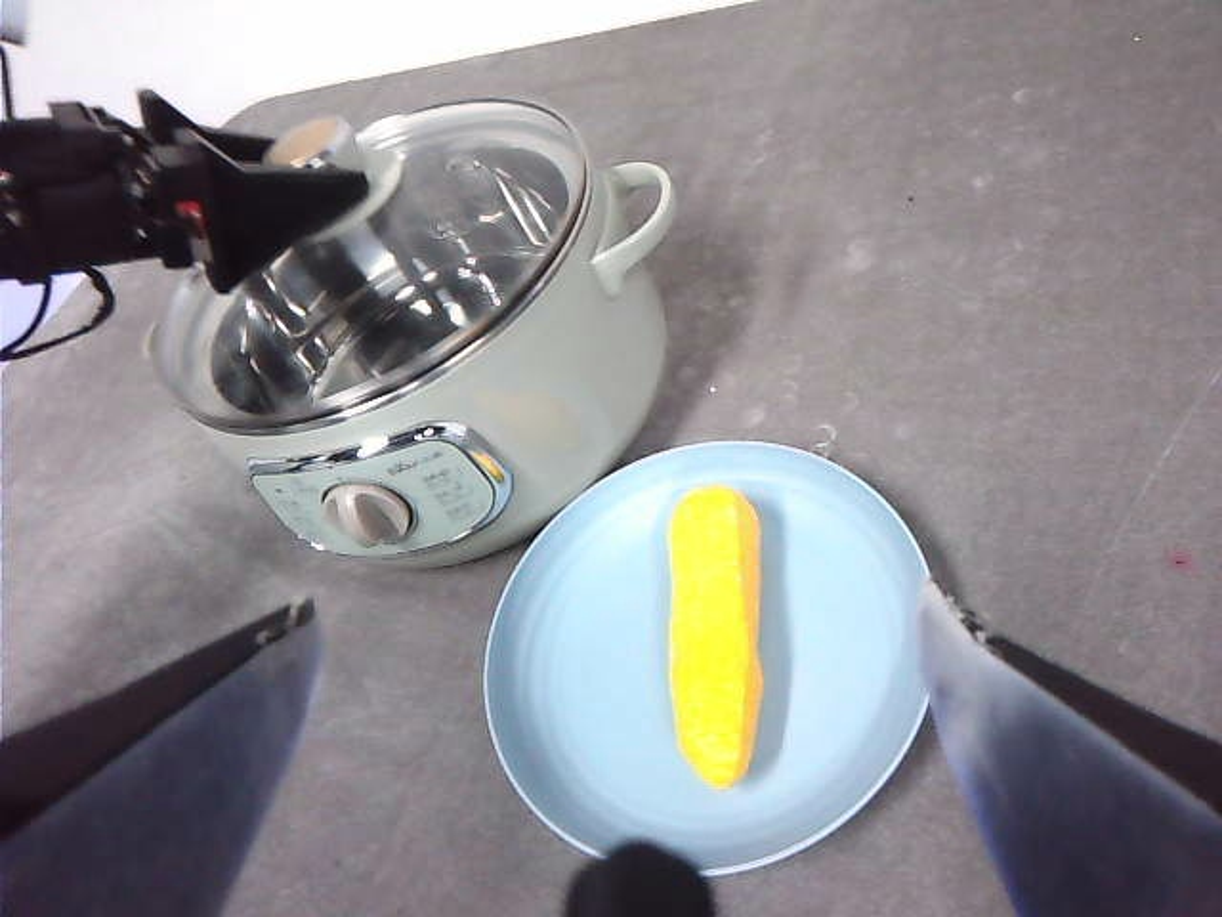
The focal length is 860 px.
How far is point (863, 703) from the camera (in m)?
0.350
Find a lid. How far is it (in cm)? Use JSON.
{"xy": [461, 228], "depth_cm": 53.0}
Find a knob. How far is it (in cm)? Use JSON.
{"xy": [371, 514], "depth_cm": 39.1}
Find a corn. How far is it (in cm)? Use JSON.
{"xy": [715, 524], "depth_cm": 38.3}
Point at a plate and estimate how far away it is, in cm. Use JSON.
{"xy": [575, 667], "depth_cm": 40.5}
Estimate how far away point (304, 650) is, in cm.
12.1
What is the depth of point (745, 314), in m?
0.523
